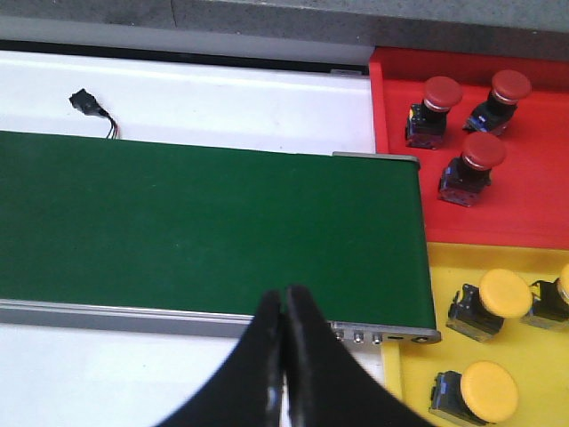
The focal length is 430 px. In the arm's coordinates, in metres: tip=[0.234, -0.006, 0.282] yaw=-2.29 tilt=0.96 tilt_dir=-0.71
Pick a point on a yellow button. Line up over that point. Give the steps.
Yellow button: pixel (489, 389)
Where the gripper would land: below the image
Gap right in the image ≈ 0.127 m
Gap up in the image ≈ 0.018 m
Image right, in the arm's axes = (cos(yaw), sin(yaw)) = (cos(-2.29), sin(-2.29)) = (-0.659, -0.752)
Image up, in the arm's axes = (-sin(yaw), cos(yaw)) = (0.752, -0.659)
Move = gap right × image right + gap up × image up = 0.127 × (-0.659, -0.752) + 0.018 × (0.752, -0.659) = (-0.070, -0.107) m
Target = tip + move = (0.234, -0.006) + (-0.070, -0.107) = (0.164, -0.113) m
Distance to move = √((-0.070)² + (-0.107)²) = 0.128 m
Already lined up (within 0.02 m)? 0.128 ≥ 0.02, so no
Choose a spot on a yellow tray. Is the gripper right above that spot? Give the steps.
Yellow tray: pixel (534, 353)
Where the gripper would land: below the image
Gap right in the image ≈ 0.204 m
Gap up in the image ≈ 0.059 m
Image right, in the arm's axes = (cos(yaw), sin(yaw)) = (cos(-2.29), sin(-2.29)) = (-0.659, -0.752)
Image up, in the arm's axes = (-sin(yaw), cos(yaw)) = (0.752, -0.659)
Move = gap right × image right + gap up × image up = 0.204 × (-0.659, -0.752) + 0.059 × (0.752, -0.659) = (-0.090, -0.192) m
Target = tip + move = (0.234, -0.006) + (-0.090, -0.192) = (0.144, -0.198) m
Distance to move = √((-0.090)² + (-0.192)²) = 0.212 m
Lined up (within 0.02 m)? 0.212 ≥ 0.02, so no
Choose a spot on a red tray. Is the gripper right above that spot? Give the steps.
Red tray: pixel (522, 211)
Where the gripper would land: below the image
Gap right in the image ≈ 0.237 m
Gap up in the image ≈ 0.198 m
Image right, in the arm's axes = (cos(yaw), sin(yaw)) = (cos(-2.29), sin(-2.29)) = (-0.659, -0.752)
Image up, in the arm's axes = (-sin(yaw), cos(yaw)) = (0.752, -0.659)
Move = gap right × image right + gap up × image up = 0.237 × (-0.659, -0.752) + 0.198 × (0.752, -0.659) = (-0.007, -0.309) m
Target = tip + move = (0.234, -0.006) + (-0.007, -0.309) = (0.227, -0.315) m
Distance to move = √((-0.007)² + (-0.309)²) = 0.309 m
Lined up (within 0.02 m)? 0.309 ≥ 0.02, so no
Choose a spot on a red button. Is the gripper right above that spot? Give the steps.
Red button: pixel (443, 92)
Where the gripper would land: below the image
Gap right in the image ≈ 0.153 m
Gap up in the image ≈ 0.282 m
Image right, in the arm's axes = (cos(yaw), sin(yaw)) = (cos(-2.29), sin(-2.29)) = (-0.659, -0.752)
Image up, in the arm's axes = (-sin(yaw), cos(yaw)) = (0.752, -0.659)
Move = gap right × image right + gap up × image up = 0.153 × (-0.659, -0.752) + 0.282 × (0.752, -0.659) = (0.111, -0.301) m
Target = tip + move = (0.234, -0.006) + (0.111, -0.301) = (0.345, -0.307) m
Distance to move = √(0.111² + (-0.301)²) = 0.321 m
Lined up (within 0.02 m)? 0.321 ≥ 0.02, so no
